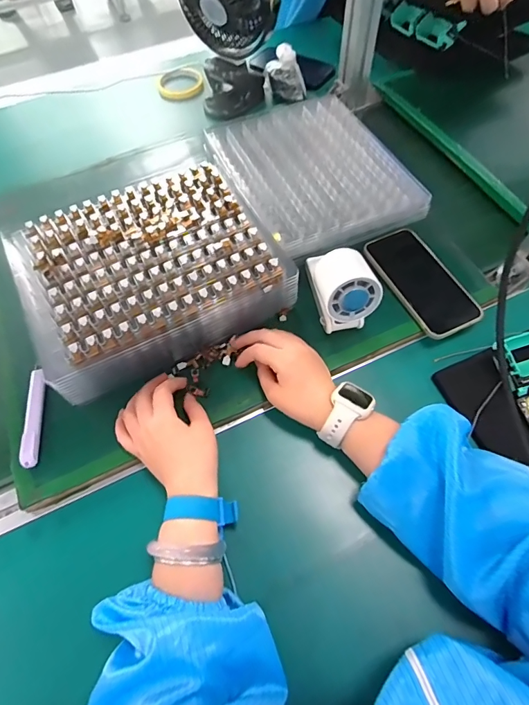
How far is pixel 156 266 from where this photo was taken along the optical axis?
466mm

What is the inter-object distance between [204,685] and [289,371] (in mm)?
262

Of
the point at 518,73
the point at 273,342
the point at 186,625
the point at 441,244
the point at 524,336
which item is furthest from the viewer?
the point at 518,73

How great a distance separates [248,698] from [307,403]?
9.66 inches

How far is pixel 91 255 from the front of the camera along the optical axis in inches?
18.77

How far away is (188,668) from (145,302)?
328 millimetres

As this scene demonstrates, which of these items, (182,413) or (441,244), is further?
(441,244)

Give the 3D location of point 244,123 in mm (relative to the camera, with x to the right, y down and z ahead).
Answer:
(-32, -368, 659)

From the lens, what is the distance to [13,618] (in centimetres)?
97.6

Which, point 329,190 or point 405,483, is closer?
point 405,483

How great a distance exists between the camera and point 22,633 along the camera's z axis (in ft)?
3.224

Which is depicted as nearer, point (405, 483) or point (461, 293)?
point (405, 483)

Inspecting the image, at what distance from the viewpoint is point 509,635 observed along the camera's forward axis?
1.138ft

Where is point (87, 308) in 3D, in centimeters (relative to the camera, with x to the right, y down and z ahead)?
(-19.1, -4.7, 44.2)

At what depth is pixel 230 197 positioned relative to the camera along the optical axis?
0.513 meters

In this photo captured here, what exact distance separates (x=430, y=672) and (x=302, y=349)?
0.916ft

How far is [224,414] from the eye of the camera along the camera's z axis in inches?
18.04

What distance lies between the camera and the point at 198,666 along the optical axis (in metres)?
0.295

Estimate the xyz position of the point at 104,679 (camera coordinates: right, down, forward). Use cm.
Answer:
(-12.2, 24.9, 31.1)

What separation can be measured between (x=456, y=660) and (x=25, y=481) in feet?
1.358

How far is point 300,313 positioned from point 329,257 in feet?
0.289

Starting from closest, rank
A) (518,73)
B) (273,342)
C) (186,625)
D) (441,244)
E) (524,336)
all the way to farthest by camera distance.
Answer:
(186,625) → (273,342) → (524,336) → (441,244) → (518,73)

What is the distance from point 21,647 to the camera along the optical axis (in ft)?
3.200
